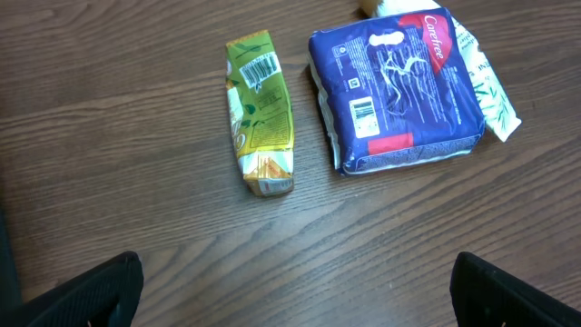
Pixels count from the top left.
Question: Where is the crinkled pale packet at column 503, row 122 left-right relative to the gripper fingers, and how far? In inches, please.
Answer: Right 7.7 inches.

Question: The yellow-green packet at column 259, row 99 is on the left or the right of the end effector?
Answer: Left.

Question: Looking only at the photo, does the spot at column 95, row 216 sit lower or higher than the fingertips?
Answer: Higher.

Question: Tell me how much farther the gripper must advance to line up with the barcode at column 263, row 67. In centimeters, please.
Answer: About 18.3 centimeters.

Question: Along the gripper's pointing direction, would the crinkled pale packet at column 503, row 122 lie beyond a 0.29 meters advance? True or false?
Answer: False.

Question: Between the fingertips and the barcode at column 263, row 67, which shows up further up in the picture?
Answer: The barcode at column 263, row 67.

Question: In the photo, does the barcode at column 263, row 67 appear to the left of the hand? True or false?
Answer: True.

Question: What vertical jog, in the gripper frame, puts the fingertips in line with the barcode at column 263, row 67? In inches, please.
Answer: Up 1.4 inches.

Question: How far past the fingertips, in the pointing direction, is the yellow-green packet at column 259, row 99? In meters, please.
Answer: About 0.178 meters.

